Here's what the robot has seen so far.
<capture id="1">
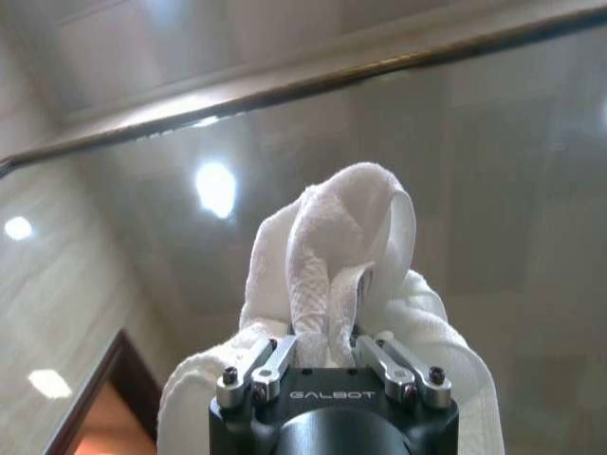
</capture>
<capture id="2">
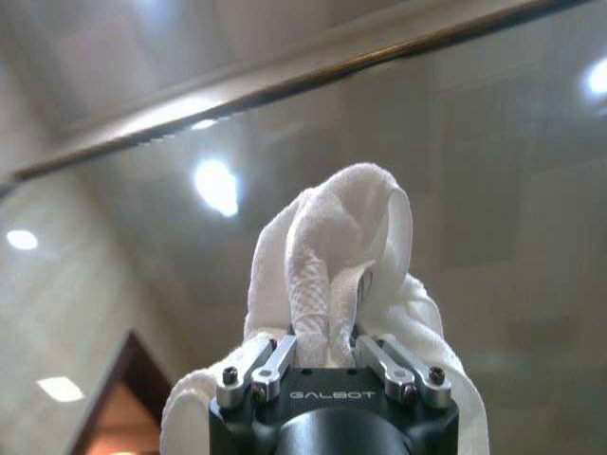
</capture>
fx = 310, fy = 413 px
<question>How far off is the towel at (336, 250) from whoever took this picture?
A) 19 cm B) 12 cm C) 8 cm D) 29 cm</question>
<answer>A) 19 cm</answer>
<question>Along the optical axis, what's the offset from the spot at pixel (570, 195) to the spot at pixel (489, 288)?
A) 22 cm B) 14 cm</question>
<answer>A) 22 cm</answer>
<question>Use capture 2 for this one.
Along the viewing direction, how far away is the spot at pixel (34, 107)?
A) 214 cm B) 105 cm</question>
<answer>B) 105 cm</answer>
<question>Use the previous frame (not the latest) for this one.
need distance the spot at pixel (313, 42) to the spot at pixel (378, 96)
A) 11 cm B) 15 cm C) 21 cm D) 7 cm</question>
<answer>C) 21 cm</answer>
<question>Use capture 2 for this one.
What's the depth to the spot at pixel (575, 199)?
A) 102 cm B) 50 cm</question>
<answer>A) 102 cm</answer>
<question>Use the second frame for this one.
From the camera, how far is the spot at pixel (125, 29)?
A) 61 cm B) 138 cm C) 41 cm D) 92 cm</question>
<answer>D) 92 cm</answer>
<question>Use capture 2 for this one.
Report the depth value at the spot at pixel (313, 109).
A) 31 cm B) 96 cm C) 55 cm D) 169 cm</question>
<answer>B) 96 cm</answer>
